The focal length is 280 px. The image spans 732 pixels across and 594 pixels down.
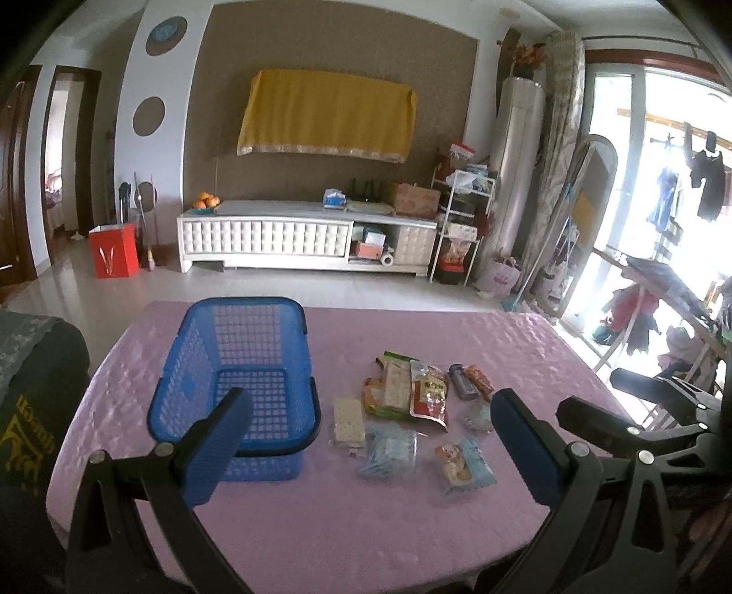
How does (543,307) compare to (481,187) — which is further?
(543,307)

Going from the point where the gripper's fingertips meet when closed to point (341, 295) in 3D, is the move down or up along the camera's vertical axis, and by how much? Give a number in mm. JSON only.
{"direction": "up", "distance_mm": 96}

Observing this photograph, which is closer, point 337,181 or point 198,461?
point 198,461

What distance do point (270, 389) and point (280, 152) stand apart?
172.7 cm

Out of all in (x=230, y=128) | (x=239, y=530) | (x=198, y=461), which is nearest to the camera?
(x=198, y=461)

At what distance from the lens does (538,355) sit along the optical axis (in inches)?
23.39

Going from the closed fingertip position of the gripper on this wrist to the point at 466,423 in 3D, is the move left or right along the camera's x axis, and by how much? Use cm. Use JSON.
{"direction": "right", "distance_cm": 15.7}

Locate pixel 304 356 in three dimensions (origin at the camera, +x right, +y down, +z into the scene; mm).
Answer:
(-76, 58, 315)

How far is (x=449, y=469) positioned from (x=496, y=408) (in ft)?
0.856

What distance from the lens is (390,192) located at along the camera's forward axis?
1.776 metres

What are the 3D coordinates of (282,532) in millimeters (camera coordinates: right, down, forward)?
(-97, 250, 224)

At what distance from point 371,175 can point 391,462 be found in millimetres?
1877

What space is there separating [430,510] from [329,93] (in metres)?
2.001

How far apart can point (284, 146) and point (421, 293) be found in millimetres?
1310

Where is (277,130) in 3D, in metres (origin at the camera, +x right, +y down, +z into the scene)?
(-0.594, -1.126, 1.462)

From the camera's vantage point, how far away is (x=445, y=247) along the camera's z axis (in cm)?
184.2

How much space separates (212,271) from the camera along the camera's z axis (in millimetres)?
1607

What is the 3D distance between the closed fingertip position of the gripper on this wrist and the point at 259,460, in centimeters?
18.8

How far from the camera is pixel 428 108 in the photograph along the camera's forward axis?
1614 mm

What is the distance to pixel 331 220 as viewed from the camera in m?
1.610

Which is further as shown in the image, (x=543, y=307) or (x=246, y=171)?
(x=543, y=307)

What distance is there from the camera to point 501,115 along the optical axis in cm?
154.7

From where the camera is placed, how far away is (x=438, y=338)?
605 mm

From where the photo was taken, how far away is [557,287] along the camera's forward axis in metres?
2.210

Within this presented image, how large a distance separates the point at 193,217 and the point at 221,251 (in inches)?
11.46

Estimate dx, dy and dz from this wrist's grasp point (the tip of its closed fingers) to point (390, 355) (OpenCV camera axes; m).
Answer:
(0.036, 0.052, 0.357)

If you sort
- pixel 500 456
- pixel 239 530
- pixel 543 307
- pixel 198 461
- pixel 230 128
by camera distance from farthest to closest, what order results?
pixel 543 307 > pixel 230 128 > pixel 500 456 > pixel 239 530 > pixel 198 461
